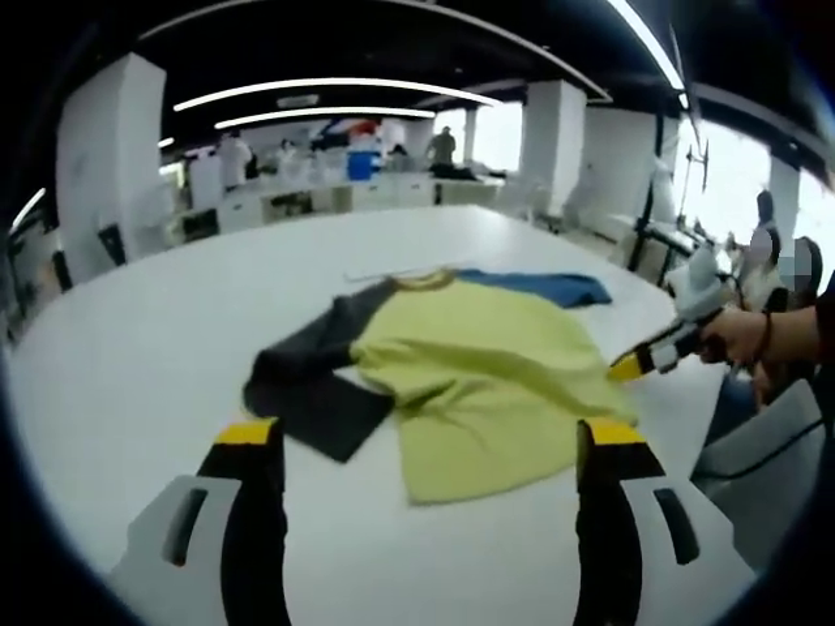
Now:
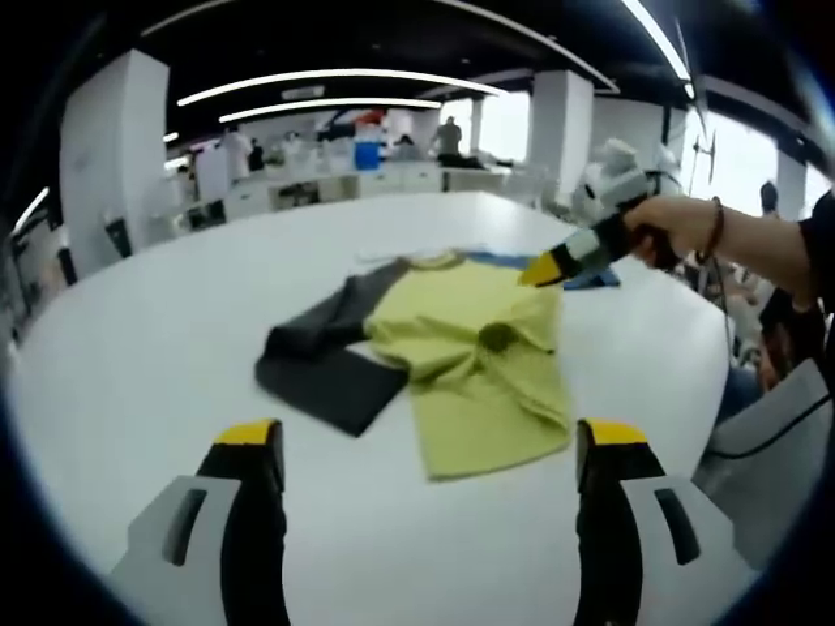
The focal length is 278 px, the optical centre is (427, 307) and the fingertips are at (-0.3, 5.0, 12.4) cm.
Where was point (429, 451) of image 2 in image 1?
[414, 477]
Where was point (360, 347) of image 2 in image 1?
[347, 372]
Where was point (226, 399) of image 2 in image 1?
[212, 419]
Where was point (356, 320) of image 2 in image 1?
[344, 343]
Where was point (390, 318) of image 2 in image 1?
[378, 342]
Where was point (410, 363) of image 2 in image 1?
[396, 388]
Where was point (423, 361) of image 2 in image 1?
[410, 387]
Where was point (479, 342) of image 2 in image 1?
[466, 367]
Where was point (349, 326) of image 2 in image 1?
[336, 350]
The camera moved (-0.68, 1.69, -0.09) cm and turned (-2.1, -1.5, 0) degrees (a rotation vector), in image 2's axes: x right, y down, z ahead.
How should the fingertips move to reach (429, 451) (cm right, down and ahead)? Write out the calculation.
Same point in image 1: (414, 477)
Lens distortion: too large to triangulate
Depth by eye ~ 20.4 cm
Right of the camera ~ 0.1 cm
Down from the camera ~ 11.7 cm
From the fingertips = (right, down, depth) - fingertips = (0.1, 11.7, 20.4) - (-0.3, 5.0, 12.4) = (0.4, 6.7, 8.0) cm
Between the fingers? no
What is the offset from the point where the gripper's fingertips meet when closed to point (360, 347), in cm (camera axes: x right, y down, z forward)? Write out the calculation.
Same point in image 1: (347, 372)
Lens distortion: too large to triangulate
Depth by eye ~ 30.8 cm
Right of the camera ~ -7.6 cm
Down from the camera ~ 4.6 cm
From the fingertips = (right, down, depth) - fingertips = (-7.6, 4.6, 30.8) - (-0.3, 5.0, 12.4) = (-7.3, -0.4, 18.4) cm
Between the fingers? no
